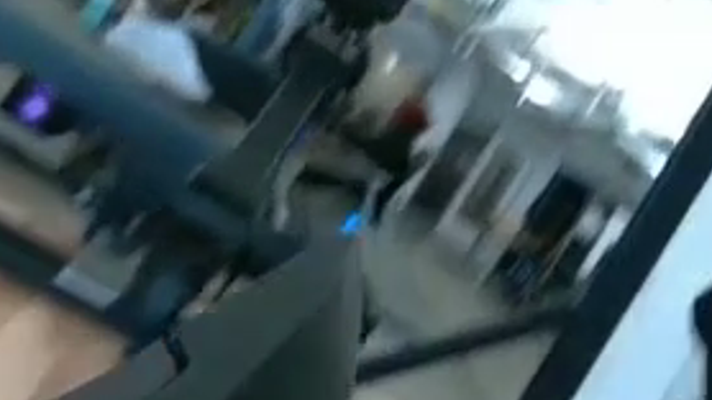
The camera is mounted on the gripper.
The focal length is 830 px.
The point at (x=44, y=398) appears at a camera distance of 0.490 m.
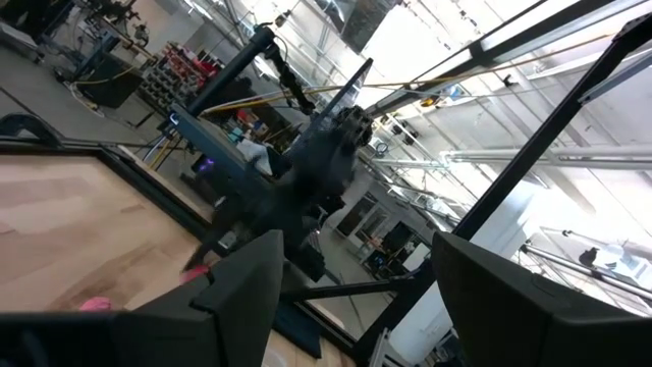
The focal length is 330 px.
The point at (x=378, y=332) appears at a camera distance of 0.576 m.
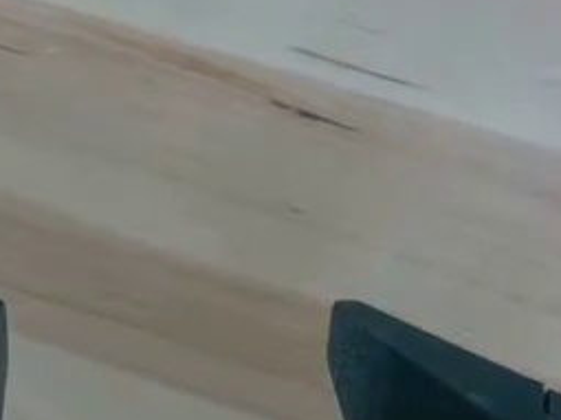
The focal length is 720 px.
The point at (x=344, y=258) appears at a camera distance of 0.151 m.
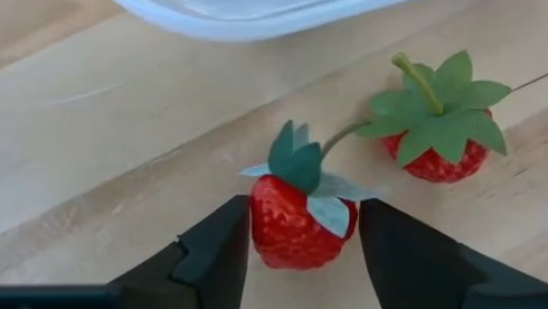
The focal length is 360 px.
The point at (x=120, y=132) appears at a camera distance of 0.118 m.
